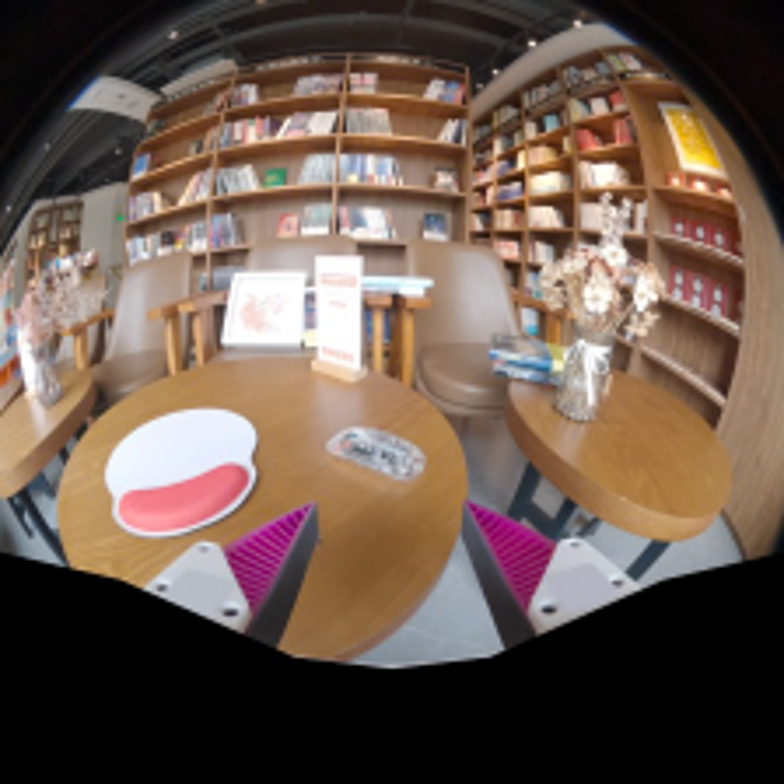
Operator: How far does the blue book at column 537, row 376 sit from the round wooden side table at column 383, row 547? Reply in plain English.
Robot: approx 19.5 inches
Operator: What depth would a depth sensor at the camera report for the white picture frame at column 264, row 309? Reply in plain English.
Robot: 40.3 inches from the camera.
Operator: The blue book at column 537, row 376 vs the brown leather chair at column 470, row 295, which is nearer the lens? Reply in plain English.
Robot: The nearer one is the blue book.
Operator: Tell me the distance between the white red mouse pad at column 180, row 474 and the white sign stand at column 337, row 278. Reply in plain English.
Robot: Around 15.6 inches.
